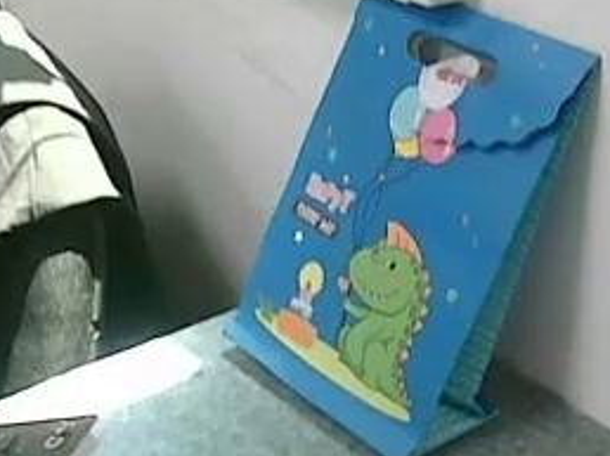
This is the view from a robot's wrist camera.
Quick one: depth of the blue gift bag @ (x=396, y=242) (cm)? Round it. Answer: 66
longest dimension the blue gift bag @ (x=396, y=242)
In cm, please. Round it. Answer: 27
